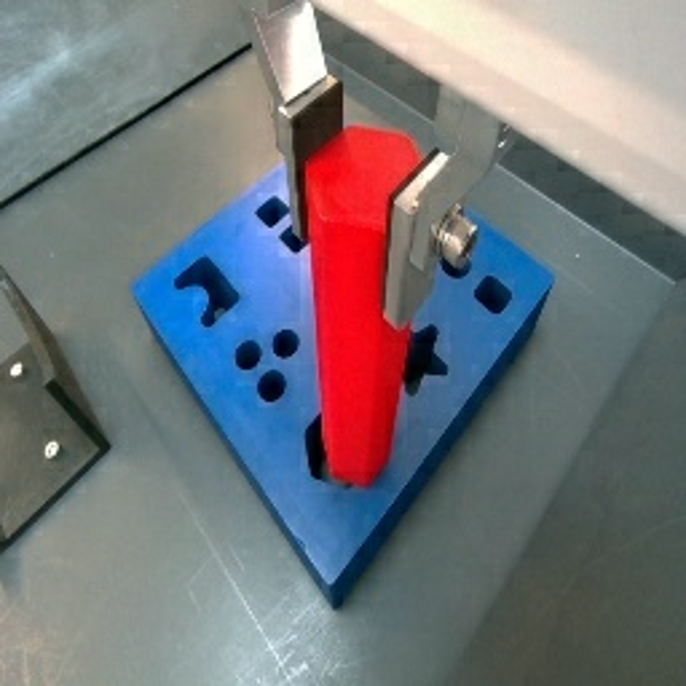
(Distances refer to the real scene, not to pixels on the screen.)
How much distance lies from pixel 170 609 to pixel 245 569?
0.162 ft

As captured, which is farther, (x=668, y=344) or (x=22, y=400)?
(x=22, y=400)

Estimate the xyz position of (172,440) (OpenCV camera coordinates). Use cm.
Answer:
(-12.3, 5.6, 31.5)

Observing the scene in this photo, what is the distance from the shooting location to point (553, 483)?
28.6 cm

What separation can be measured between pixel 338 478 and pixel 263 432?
57 millimetres

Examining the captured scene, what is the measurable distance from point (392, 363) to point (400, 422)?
3.69 inches

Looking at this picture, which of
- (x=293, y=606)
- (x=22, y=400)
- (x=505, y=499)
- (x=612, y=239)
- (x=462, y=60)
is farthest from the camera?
(x=612, y=239)

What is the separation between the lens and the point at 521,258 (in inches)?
12.32

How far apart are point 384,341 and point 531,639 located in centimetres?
15.5

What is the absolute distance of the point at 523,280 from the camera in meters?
0.304

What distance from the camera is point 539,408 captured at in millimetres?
311

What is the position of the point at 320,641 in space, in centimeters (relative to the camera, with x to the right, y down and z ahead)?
(-0.9, 13.5, 25.1)

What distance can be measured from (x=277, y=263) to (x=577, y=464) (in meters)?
0.238

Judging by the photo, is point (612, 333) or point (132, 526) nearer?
point (132, 526)

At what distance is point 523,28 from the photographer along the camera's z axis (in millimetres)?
68

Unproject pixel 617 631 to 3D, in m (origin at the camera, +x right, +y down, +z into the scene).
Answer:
(0.131, 0.101, 0.193)

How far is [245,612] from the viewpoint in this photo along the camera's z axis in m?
0.260

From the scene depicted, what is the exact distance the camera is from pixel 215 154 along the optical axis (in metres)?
0.469

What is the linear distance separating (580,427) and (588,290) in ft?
0.343

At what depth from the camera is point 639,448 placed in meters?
0.256

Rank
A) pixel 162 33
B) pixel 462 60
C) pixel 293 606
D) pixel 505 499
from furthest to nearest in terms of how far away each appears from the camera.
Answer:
1. pixel 162 33
2. pixel 505 499
3. pixel 293 606
4. pixel 462 60

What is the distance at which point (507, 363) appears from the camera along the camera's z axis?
12.50 inches
